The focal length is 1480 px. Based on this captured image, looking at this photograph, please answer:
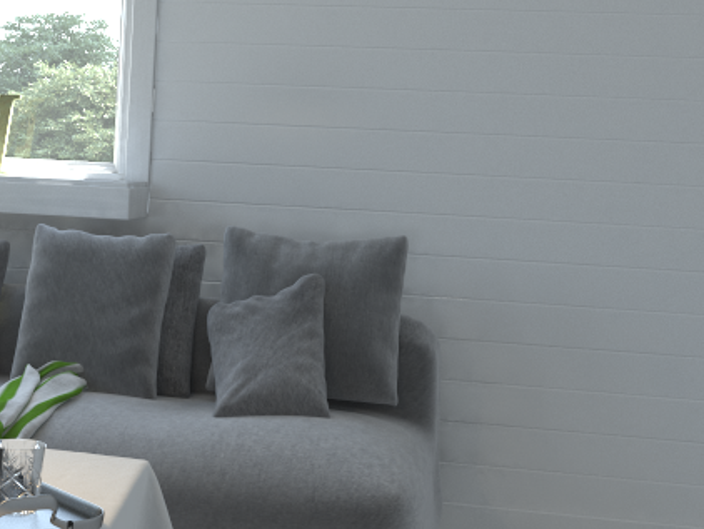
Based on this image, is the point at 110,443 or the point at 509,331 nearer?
the point at 110,443

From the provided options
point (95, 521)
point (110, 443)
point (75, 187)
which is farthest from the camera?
point (75, 187)

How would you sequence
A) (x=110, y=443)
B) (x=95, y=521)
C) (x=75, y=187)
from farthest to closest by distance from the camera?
(x=75, y=187), (x=110, y=443), (x=95, y=521)

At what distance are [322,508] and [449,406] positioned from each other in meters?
1.42

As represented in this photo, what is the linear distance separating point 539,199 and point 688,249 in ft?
1.74

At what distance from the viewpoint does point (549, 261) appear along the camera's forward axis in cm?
539

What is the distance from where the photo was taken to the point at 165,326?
5018mm

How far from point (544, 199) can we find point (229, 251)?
115 cm

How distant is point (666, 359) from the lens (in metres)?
5.37

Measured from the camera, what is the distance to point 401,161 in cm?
542

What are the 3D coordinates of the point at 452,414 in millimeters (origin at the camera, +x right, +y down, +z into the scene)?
(355, 537, 5462)

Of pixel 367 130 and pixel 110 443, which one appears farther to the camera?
pixel 367 130

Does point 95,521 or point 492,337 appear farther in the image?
point 492,337

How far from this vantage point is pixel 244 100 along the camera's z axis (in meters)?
5.46

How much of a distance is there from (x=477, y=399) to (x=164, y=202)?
4.43 ft

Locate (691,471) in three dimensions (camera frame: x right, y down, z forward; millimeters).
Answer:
(1166, 712, 5392)

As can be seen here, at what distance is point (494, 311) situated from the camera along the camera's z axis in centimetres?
542

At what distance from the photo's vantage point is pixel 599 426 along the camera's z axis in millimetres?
5411

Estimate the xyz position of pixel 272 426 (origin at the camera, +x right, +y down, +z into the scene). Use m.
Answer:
(-0.24, 0.48, 4.48)

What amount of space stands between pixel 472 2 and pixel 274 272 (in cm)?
124

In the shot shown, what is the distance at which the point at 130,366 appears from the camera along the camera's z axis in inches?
190

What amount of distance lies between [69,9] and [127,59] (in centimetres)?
32

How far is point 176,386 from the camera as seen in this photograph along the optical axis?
4987 mm
